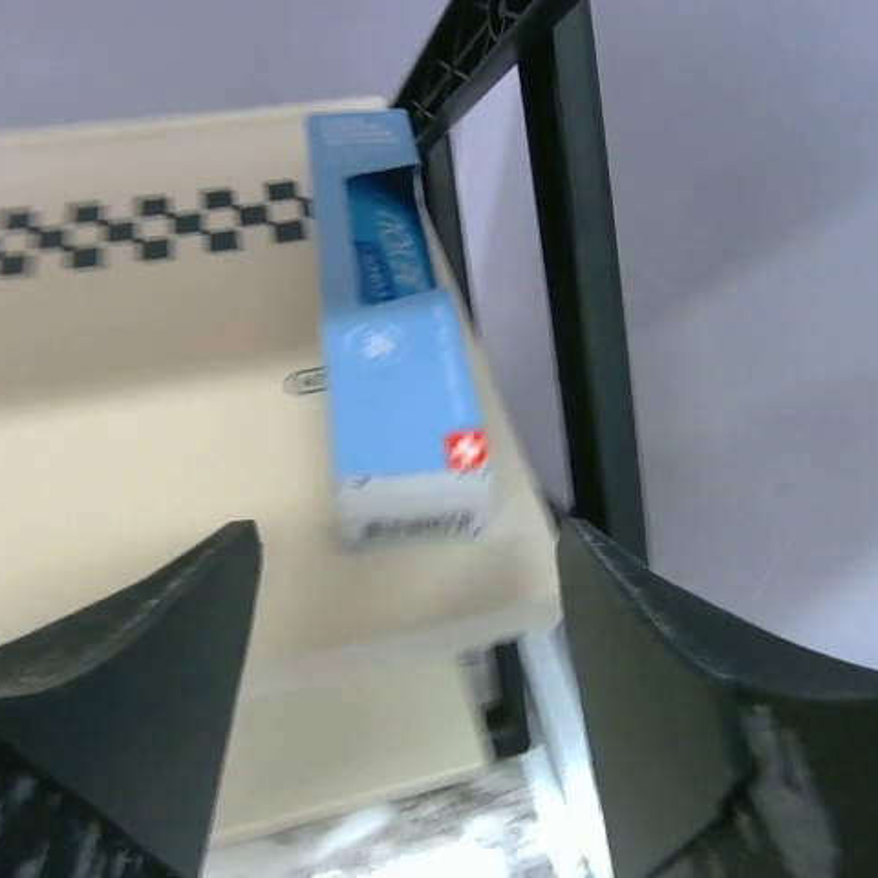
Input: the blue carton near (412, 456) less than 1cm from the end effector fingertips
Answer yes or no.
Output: No
